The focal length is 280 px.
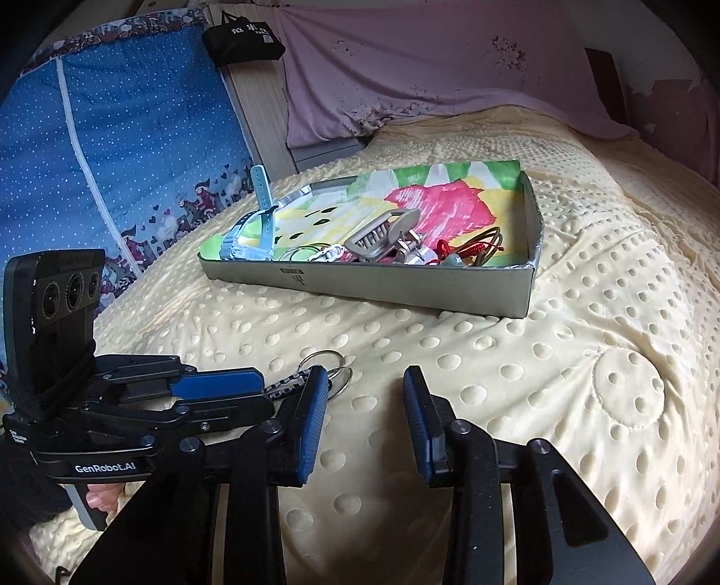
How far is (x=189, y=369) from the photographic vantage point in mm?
149

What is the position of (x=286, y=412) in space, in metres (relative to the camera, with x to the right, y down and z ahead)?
(-0.027, 0.039, 0.091)

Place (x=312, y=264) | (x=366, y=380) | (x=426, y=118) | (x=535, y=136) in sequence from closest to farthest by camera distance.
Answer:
(x=366, y=380) → (x=312, y=264) → (x=535, y=136) → (x=426, y=118)

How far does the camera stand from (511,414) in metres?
0.095

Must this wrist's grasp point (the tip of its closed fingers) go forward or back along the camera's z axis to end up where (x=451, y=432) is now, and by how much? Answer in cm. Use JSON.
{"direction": "back", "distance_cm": 5.4}

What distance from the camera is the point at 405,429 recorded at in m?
0.105

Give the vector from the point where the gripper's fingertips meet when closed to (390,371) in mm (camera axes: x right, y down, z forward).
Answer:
(13, -4, 2)

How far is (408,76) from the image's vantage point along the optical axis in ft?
3.368

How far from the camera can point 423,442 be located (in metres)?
0.073

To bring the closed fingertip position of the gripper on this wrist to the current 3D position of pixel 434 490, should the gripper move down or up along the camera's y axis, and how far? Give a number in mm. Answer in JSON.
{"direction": "down", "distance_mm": 31}

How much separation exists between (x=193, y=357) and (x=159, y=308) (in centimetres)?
17.1

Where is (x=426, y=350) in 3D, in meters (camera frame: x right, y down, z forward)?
(0.033, 0.024, 0.136)

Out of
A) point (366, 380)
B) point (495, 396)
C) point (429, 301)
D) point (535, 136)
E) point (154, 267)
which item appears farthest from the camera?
point (535, 136)

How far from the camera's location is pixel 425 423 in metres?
0.080

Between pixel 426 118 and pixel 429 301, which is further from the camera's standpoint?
pixel 426 118

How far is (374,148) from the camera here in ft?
2.762

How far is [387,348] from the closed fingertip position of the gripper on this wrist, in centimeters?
2.7

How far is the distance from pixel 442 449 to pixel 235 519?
59 mm

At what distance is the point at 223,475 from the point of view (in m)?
0.061

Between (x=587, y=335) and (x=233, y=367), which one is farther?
(x=233, y=367)

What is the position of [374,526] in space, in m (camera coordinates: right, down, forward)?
(0.004, 0.080, 0.076)

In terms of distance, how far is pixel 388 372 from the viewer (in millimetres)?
131

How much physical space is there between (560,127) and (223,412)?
46.23 inches

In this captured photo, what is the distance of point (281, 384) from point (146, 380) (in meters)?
0.092

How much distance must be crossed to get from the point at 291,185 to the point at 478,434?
1.958ft

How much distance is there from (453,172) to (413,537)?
368mm

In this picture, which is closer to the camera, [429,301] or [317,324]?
[429,301]
